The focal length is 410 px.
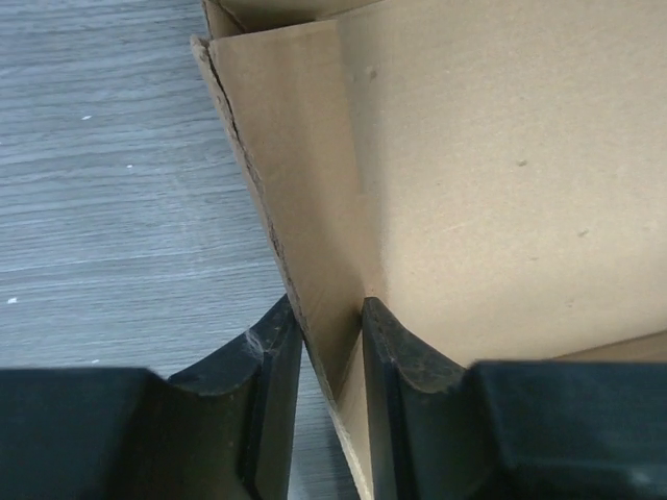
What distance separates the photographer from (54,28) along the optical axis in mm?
137

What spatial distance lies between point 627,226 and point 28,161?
10.01 inches

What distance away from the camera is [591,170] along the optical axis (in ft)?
0.565

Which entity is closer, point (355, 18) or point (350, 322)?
point (355, 18)

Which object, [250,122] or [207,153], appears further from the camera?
[207,153]

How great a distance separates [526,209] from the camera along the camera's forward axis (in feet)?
0.584

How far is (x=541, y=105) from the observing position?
0.160m

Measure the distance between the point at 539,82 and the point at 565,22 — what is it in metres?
0.021

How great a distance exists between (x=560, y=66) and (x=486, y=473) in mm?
164

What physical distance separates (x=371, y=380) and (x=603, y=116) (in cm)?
14.3

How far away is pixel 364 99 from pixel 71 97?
10.7 centimetres

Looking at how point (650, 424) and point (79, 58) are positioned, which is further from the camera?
point (79, 58)

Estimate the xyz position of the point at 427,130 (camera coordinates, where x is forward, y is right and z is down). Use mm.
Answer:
(160, 37, -47)

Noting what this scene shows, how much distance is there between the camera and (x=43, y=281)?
7.03 inches

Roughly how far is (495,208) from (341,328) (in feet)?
0.280

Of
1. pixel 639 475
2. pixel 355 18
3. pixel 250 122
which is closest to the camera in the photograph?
pixel 639 475

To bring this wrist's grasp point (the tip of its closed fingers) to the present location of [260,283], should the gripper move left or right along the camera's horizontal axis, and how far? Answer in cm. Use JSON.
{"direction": "left", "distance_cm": 3.1}

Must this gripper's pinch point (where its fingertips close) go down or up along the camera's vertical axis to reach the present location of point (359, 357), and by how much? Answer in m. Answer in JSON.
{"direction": "down", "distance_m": 0.027}

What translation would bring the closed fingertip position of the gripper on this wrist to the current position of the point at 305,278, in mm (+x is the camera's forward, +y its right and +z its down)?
(-15, -7, -8)

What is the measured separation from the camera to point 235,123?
0.358 ft

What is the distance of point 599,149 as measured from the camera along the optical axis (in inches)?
6.64

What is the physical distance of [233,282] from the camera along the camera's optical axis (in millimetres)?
183

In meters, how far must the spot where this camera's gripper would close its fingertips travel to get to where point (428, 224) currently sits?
0.058

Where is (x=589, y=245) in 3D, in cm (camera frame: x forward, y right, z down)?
(18.8, 11.8, -0.3)

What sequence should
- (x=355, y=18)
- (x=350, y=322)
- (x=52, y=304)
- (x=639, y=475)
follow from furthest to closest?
1. (x=52, y=304)
2. (x=350, y=322)
3. (x=355, y=18)
4. (x=639, y=475)

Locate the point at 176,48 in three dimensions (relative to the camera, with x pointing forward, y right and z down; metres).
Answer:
(0.142, -0.055, -0.071)

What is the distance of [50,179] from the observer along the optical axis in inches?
6.27
